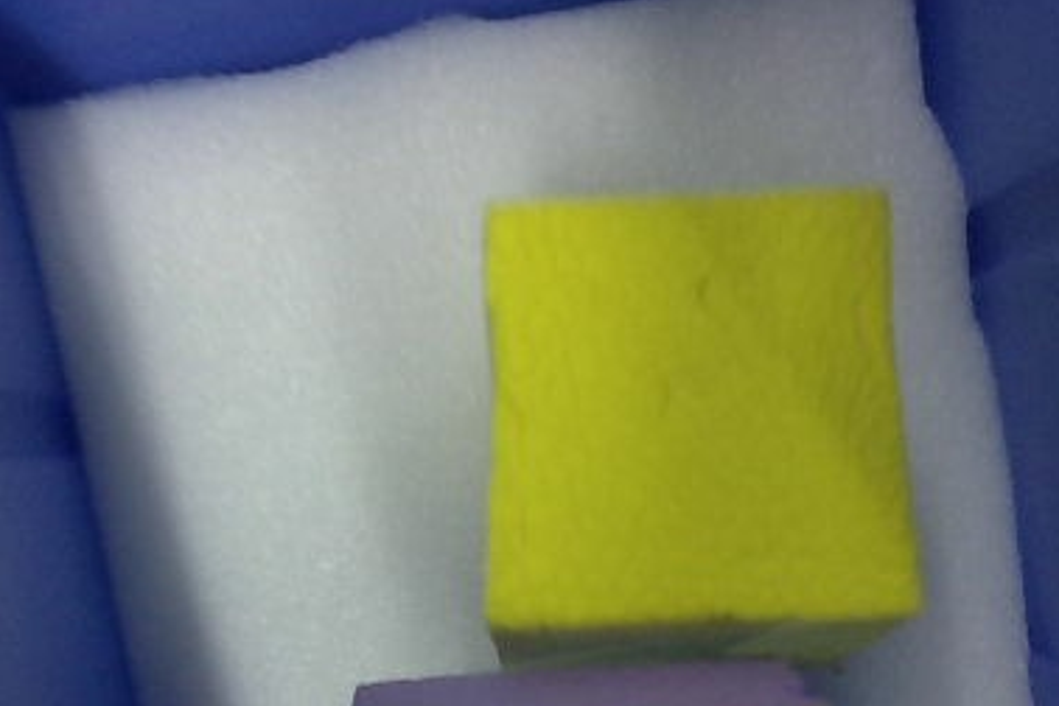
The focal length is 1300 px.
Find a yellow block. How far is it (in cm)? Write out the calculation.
Pixel: (698, 480)
Endpoints: (498, 438), (901, 421)
Size in the image = sqrt((901 - 498)^2 + (438 - 421)^2) = 403 px
Physical size: about 5.8 cm
Distance from the camera = focal length * physical size / size in the image = 1300 * 5.8 / 403 = 18.7 cm
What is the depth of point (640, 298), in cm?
18.8
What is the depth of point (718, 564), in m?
0.19
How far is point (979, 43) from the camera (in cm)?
21.8
